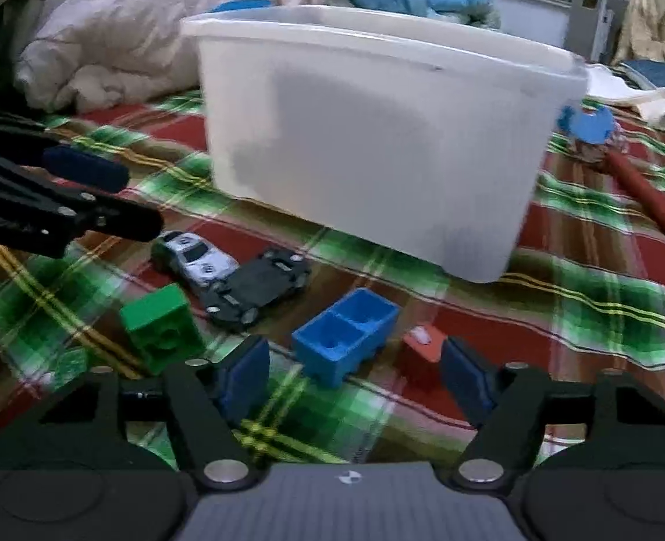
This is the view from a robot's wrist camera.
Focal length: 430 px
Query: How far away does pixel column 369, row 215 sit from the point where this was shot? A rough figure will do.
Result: Approximately 281 mm
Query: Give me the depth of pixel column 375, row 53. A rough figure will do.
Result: Approximately 207 mm
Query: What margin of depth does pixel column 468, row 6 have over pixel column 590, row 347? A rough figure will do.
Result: Approximately 884 mm
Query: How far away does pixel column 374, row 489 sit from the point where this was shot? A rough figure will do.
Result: Approximately 55 mm
